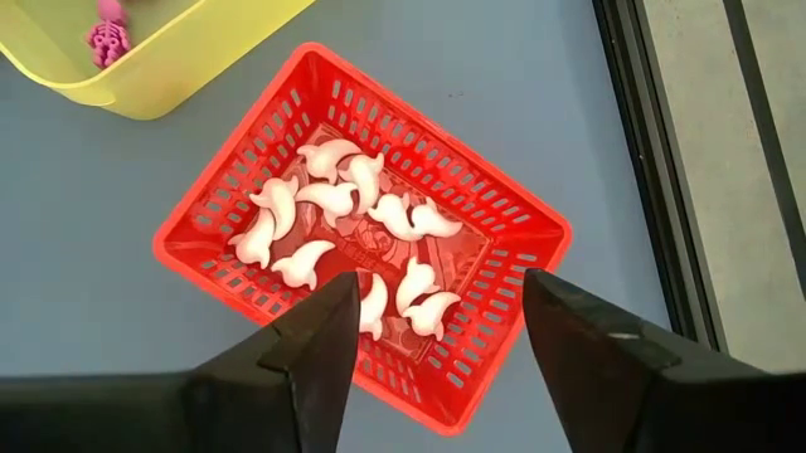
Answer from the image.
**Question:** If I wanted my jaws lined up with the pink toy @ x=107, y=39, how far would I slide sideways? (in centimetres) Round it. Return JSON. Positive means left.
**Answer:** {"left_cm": 16}

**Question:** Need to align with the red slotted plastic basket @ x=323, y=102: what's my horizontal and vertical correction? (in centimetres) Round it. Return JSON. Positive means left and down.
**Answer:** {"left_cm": 5, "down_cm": -4}

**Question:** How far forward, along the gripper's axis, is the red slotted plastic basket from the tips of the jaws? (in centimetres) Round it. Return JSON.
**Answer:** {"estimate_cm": 13}

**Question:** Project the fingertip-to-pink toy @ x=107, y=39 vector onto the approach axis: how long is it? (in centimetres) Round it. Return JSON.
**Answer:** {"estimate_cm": 13}

